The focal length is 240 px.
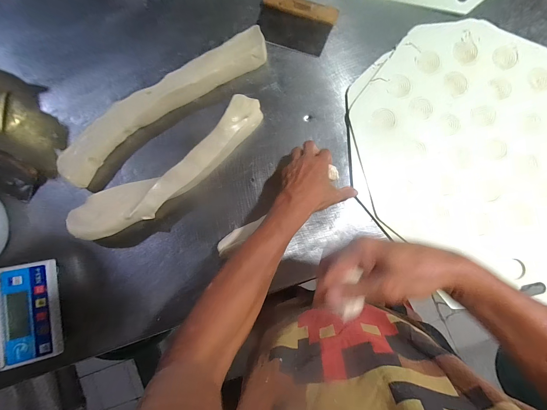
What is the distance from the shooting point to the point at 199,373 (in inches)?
8.54

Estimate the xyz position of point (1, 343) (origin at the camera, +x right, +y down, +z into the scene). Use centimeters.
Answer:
(-45.4, 23.1, 39.6)

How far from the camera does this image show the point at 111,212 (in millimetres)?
435

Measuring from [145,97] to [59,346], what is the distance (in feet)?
1.606

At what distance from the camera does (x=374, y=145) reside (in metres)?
0.441

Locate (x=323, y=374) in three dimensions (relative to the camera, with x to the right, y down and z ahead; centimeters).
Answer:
(5.2, 17.8, 24.9)

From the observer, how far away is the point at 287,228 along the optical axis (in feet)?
1.060

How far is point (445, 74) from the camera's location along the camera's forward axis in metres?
0.436

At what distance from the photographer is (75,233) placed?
43.8 cm

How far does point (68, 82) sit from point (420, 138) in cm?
71.7

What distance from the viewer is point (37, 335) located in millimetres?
422

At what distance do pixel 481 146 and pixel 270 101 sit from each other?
0.400 metres

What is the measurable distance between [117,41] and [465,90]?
2.263 ft

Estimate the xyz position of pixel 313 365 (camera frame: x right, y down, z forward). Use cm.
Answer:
(4.4, 17.7, 26.1)

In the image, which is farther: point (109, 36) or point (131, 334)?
point (109, 36)

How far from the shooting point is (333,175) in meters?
0.407

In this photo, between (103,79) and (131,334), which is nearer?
(131,334)

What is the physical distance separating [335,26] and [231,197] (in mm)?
382

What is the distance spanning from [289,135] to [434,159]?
0.891 feet

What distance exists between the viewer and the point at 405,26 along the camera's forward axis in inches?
17.51

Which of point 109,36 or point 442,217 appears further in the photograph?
point 109,36
